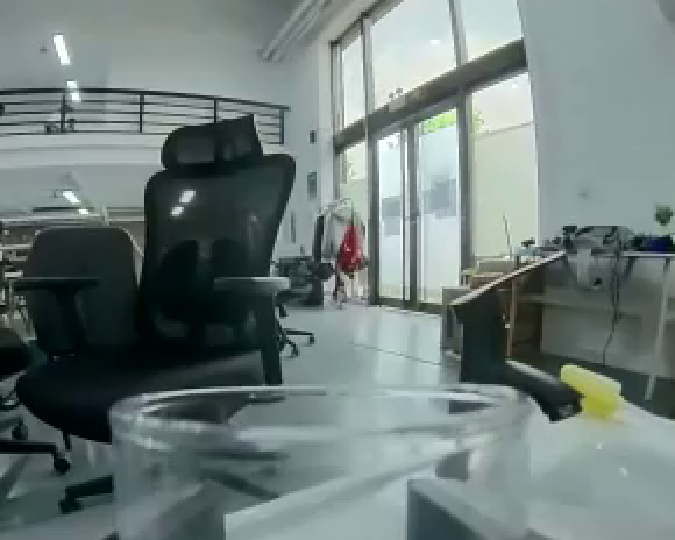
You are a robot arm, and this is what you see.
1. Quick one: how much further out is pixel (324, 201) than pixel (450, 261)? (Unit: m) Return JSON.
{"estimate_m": 1.61}
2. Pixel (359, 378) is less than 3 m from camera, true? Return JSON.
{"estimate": true}
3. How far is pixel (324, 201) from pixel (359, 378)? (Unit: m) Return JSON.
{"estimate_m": 3.84}
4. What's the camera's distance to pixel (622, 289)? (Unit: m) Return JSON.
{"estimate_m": 1.93}
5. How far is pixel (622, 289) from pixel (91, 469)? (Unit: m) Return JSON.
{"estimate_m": 2.90}
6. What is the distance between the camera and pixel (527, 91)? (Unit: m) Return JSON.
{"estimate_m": 2.91}
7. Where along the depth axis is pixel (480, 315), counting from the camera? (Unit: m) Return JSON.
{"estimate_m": 0.28}
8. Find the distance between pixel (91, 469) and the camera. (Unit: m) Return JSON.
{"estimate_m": 0.91}
